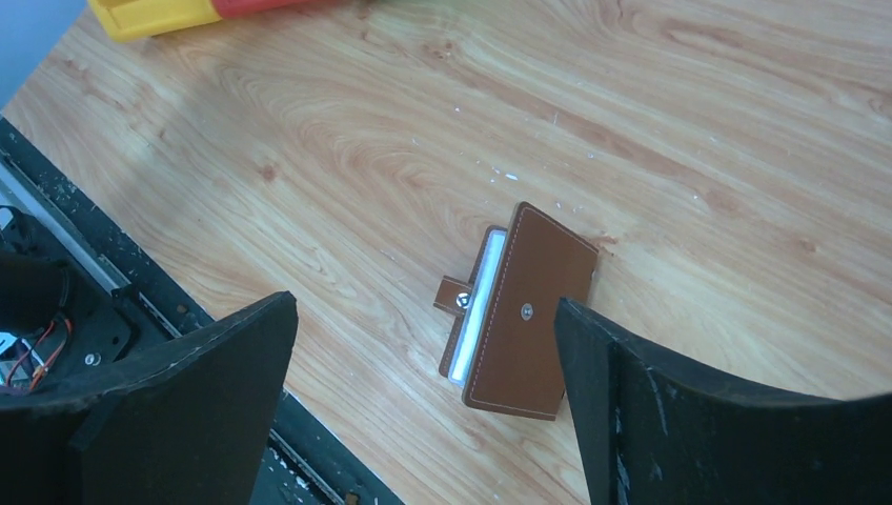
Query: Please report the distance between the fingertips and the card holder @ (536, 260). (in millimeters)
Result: Roughly 95 millimeters.
